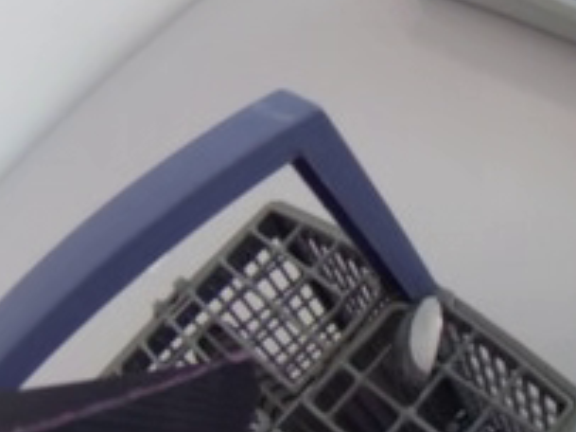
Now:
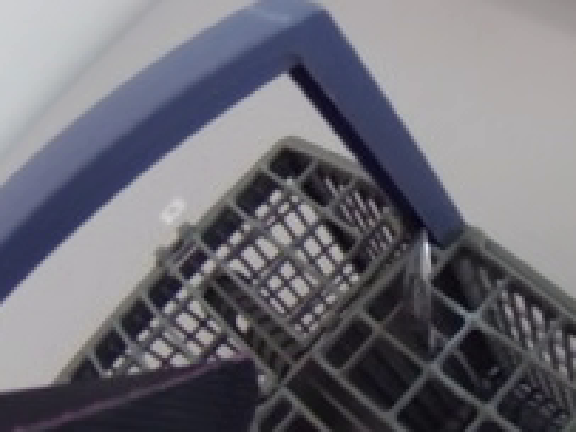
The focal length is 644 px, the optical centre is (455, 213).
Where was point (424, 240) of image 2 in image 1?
[399, 299]
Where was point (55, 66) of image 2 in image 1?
[37, 110]
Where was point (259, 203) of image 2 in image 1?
[248, 261]
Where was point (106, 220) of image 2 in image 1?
hidden
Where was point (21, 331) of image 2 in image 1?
hidden
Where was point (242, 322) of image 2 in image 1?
hidden
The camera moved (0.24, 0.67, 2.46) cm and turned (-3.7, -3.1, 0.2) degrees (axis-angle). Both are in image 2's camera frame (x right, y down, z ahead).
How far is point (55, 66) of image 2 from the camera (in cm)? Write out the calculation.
In image 1: (37, 110)
Lens distortion: too large to triangulate
Depth by eye ≈ 53.6 cm
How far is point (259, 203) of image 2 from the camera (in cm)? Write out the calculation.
In image 1: (248, 261)
Lens distortion: too large to triangulate
Depth by eye ≈ 22.2 cm
